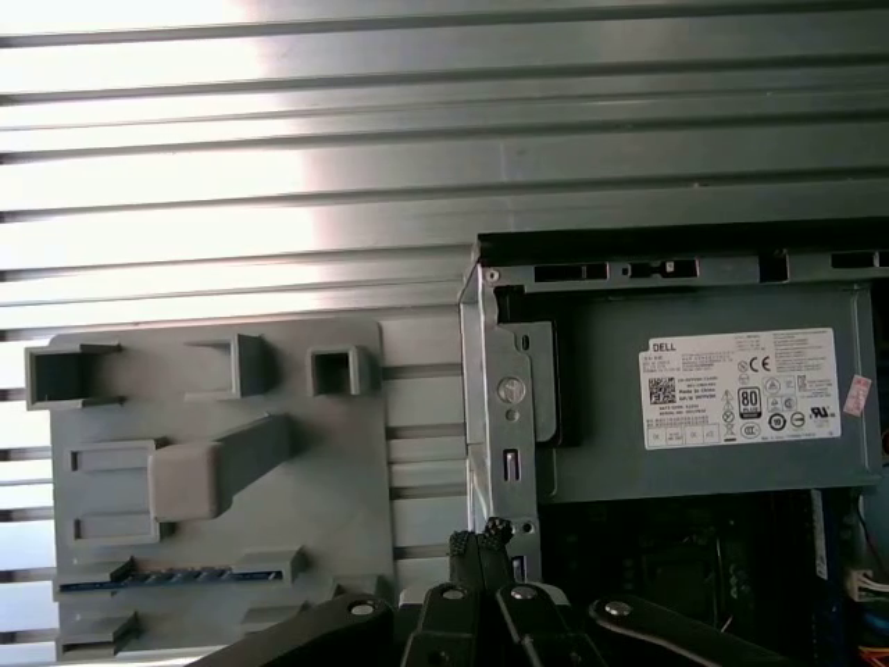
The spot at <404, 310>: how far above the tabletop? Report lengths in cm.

0.0

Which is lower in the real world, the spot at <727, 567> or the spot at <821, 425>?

spot at <727, 567>

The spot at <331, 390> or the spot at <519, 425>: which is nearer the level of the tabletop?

spot at <331, 390>

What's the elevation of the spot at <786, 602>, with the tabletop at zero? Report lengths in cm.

1.7

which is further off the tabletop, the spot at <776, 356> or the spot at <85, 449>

spot at <776, 356>

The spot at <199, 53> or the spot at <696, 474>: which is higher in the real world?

spot at <696, 474>

